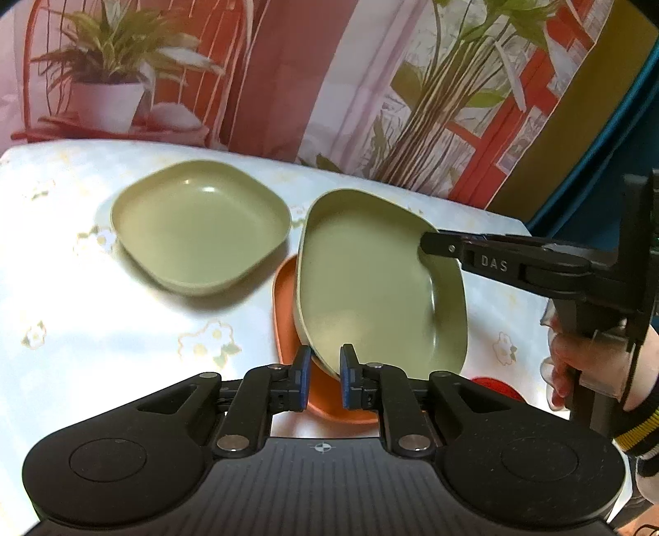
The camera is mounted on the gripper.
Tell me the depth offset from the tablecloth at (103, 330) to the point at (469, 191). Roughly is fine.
13 inches

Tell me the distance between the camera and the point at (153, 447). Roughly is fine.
2 inches

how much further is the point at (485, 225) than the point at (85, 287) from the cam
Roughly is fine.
11 inches

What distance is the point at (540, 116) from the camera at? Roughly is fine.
15 inches

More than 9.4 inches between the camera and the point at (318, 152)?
yes

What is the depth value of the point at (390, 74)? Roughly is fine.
14 inches

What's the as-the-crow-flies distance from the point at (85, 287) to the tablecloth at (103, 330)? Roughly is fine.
2 inches

